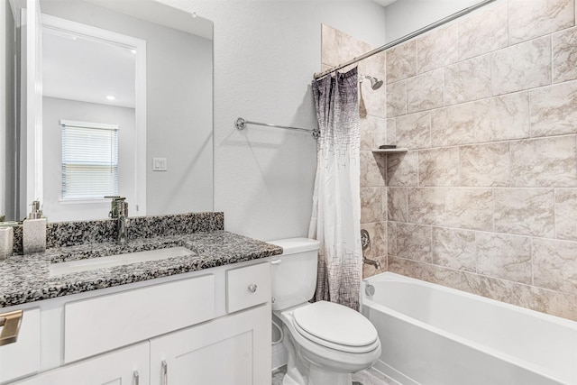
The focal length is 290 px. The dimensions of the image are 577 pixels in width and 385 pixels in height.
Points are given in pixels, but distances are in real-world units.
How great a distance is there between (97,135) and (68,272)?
619 millimetres

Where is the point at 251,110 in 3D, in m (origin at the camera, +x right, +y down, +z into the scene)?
(-0.22, -0.50, 1.78)

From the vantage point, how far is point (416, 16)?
2.35 m

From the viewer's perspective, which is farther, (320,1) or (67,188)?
(320,1)

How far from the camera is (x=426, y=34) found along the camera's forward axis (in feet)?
7.39

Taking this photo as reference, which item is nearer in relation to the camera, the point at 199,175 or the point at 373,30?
the point at 199,175

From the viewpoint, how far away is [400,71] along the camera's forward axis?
2.43 meters

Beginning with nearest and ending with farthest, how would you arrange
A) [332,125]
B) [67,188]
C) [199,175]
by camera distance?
[67,188] < [199,175] < [332,125]

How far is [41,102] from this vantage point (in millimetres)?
1231

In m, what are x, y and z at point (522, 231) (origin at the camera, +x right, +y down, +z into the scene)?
(1.42, 0.24, 1.79)

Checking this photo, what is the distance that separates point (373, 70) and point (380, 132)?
0.51 meters

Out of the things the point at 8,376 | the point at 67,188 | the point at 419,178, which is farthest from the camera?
the point at 419,178

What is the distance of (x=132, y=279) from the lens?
905 millimetres

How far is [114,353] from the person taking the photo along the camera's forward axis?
90 centimetres

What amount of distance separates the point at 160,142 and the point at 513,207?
2.10 metres

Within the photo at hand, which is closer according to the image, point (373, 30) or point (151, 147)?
point (151, 147)

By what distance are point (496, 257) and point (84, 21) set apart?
261cm

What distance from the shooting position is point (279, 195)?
1.93 meters

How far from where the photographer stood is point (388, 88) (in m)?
2.52

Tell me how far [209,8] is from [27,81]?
95 centimetres

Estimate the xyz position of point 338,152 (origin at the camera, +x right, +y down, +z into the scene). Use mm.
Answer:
(321, -255, 1892)

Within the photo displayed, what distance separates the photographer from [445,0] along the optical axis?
7.09ft

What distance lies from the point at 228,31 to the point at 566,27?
187 cm
